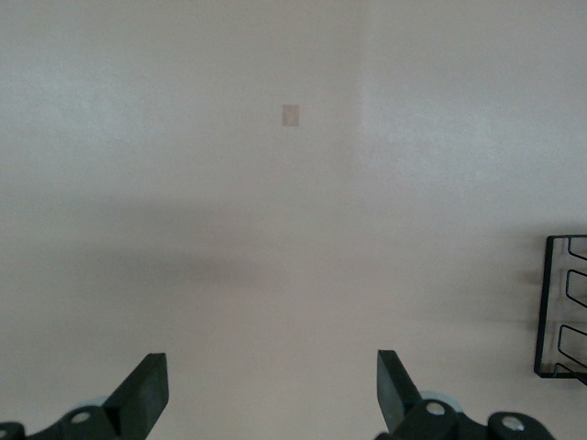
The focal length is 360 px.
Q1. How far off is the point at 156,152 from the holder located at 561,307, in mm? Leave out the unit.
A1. 660

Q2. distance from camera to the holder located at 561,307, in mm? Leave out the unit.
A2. 546

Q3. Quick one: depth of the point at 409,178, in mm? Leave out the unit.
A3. 520

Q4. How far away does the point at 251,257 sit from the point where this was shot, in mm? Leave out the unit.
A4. 540

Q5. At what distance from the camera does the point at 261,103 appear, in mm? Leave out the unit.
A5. 506

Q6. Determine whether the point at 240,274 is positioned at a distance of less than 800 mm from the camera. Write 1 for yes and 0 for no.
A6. 1

